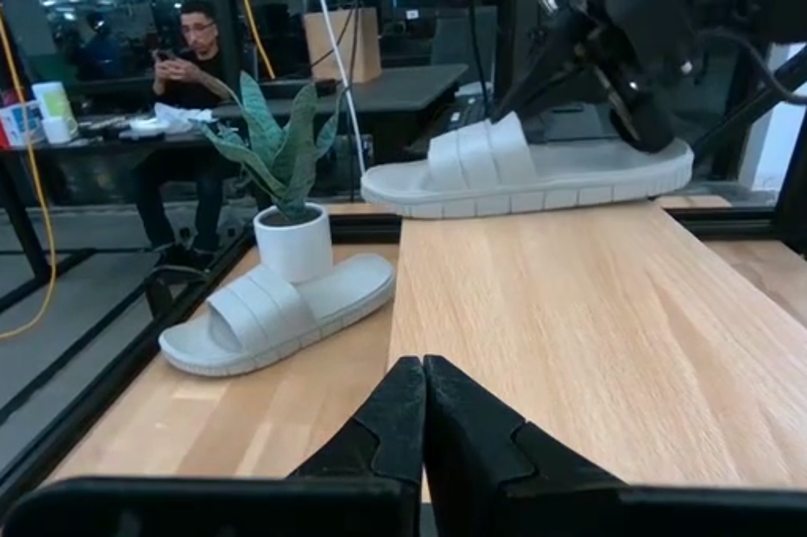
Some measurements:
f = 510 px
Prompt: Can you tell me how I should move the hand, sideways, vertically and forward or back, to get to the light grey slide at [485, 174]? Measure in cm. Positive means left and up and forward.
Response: -7.2, 0.5, 29.8

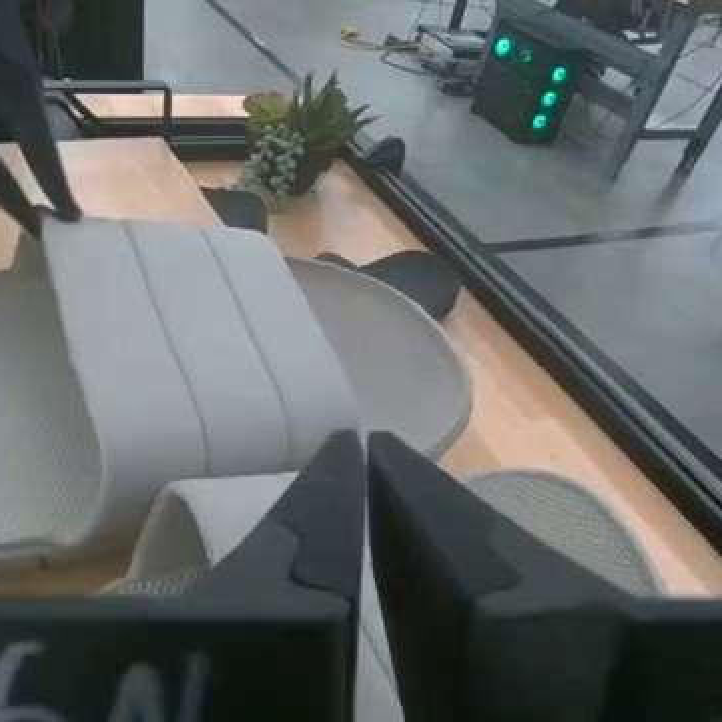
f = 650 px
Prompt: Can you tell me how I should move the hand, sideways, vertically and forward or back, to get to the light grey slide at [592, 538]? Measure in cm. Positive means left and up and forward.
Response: -7.2, -5.9, 6.1

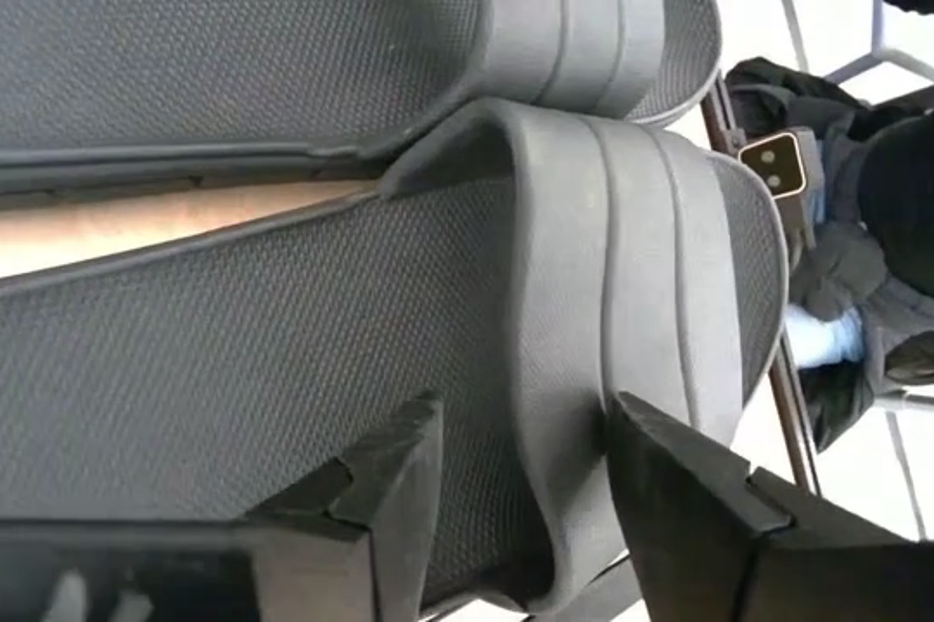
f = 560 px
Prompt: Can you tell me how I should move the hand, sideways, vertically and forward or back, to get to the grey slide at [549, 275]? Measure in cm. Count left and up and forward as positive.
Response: -0.5, 2.6, 0.9

